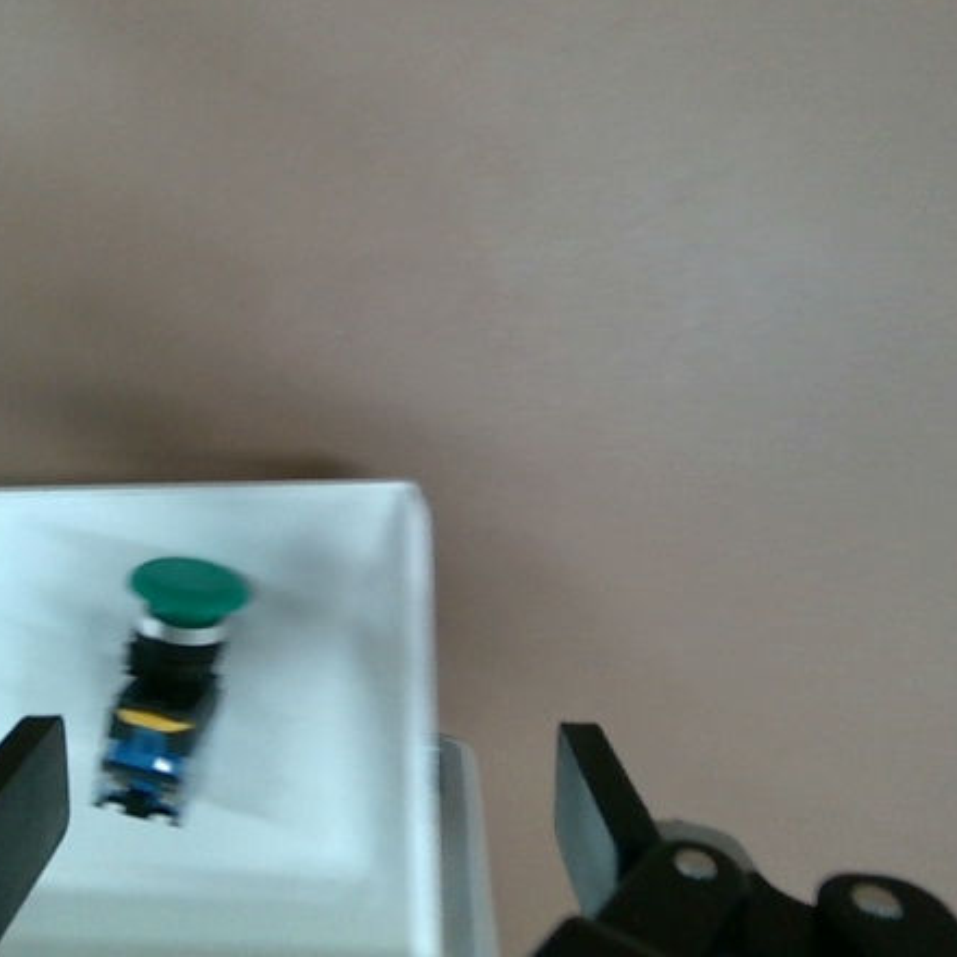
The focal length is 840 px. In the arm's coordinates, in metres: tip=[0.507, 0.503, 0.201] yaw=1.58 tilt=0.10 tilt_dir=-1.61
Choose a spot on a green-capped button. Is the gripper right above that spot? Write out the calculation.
Green-capped button: pixel (175, 664)
Spot straight below the gripper: (377, 569)
Error right in the image: about -0.065 m
Error up in the image: about -0.026 m
Image right, in the arm's axes = (cos(yaw), sin(yaw)) = (cos(1.58), sin(1.58)) = (-0.009, 1.000)
Image up, in the arm's axes = (-sin(yaw), cos(yaw)) = (-1.000, -0.009)
Move = error right * image right + error up * image up = -0.065 * (-0.009, 1.000) + (-0.026) * (-1.000, -0.009) = (0.027, -0.065) m
New position = tip + move = (0.507, 0.503) + (0.027, -0.065) = (0.534, 0.438) m
Length of the move = sqrt(0.027^2 + (-0.065)^2) = 0.070 m
Lined up (within 0.02 m)? 0.070 >= 0.02, so no
